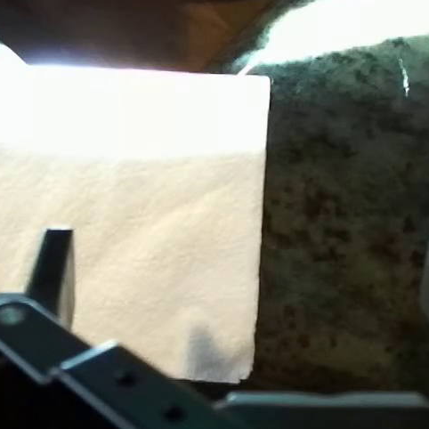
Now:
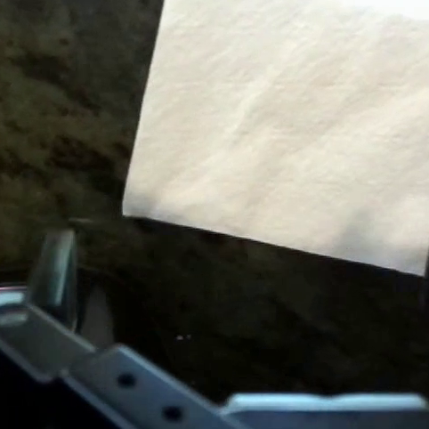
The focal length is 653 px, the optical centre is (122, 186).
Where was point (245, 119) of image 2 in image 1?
[24, 263]
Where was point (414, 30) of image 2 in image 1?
[144, 169]
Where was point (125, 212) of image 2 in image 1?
out of view
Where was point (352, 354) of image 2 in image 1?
out of view
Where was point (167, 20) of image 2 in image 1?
out of view
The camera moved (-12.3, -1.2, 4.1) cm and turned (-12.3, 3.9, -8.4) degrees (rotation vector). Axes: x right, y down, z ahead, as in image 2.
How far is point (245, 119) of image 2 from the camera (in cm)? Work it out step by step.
Same point in image 1: (24, 263)
Lens distortion: small
Corrected for the turn = (24, 263) rotated by (12.3, -3.9, 8.4) degrees = (-22, 104)
Disparity in x = -22 − 245 = -267 px
Pixels from centre = -22 − 122 = -144 px
Depth = (focal length × move right − pixels from centre × move ahead) ÷ disparity = (653 × (-12.3) − (-144) × 4.1) ÷ (-267) = (-8031.9 − (-590.4)) ÷ (-267) = -7441.5 ÷ (-267) = 27.9 cm
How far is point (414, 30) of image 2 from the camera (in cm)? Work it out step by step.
Same point in image 1: (144, 169)
Lens distortion: small
Corrected for the turn = (144, 169) rotated by (12.3, -3.9, 8.4) degrees = (112, 26)
Disparity in x = 112 − 414 = -302 px
Pixels from centre = 112 − 122 = -10 px
Depth = (focal length × move right − pixels from centre × move ahead) ÷ disparity = (653 × (-12.3) − (-10) × 4.1) ÷ (-302) = (-8031.9 − (-41)) ÷ (-302) = -7990.9 ÷ (-302) = 26.5 cm
